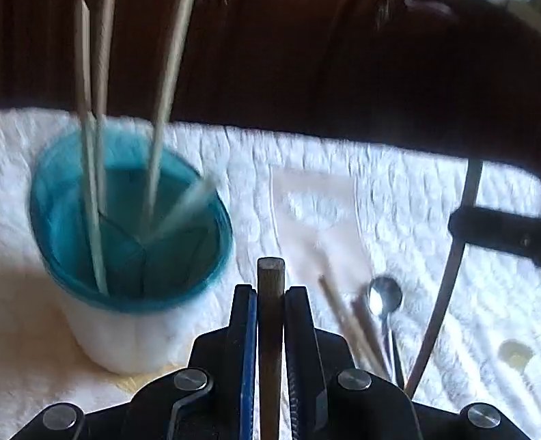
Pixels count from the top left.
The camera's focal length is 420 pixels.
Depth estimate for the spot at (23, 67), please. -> Its depth is about 0.820 m.
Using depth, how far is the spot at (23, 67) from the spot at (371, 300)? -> My estimate is 0.909 m.
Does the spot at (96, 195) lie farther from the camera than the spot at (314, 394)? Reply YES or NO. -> YES.
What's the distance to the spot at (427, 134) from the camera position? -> 1.285 m from the camera.
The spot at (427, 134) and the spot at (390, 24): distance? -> I'd say 0.445 m.
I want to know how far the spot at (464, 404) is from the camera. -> About 0.340 m.
